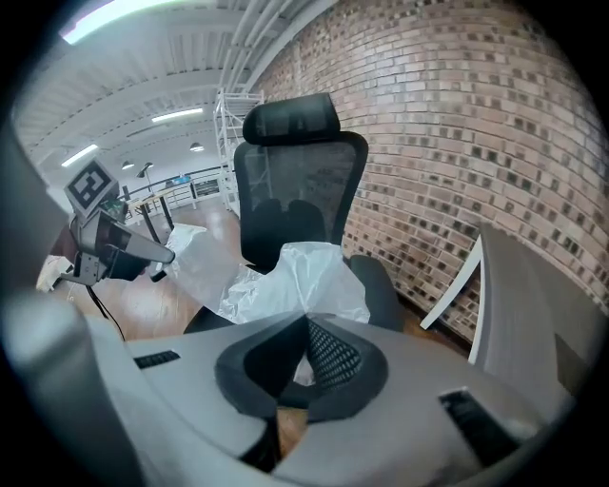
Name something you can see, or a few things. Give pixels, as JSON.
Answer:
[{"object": "brick wall", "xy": [458, 133]}]

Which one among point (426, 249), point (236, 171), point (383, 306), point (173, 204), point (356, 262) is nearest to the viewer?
point (383, 306)

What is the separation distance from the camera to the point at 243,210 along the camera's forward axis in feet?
1.82

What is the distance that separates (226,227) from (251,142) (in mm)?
2033

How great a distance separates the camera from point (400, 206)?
74.0 cm

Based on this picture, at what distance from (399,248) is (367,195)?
406 mm

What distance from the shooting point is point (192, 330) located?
35.3cm

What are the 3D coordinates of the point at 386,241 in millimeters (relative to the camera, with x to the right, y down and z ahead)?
(545, 12, 885)

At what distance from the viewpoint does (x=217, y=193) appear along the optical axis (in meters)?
3.71

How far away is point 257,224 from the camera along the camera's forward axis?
0.55m

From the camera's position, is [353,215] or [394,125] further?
[353,215]

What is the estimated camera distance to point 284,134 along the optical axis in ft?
1.38

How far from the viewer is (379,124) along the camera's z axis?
2.126ft

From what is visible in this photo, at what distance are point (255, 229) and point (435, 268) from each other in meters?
0.97

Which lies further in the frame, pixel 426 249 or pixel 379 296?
pixel 426 249

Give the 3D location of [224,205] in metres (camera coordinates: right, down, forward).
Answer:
(-1.956, -0.805, 3.143)

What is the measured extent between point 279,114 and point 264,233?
433mm

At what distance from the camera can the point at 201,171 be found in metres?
3.31
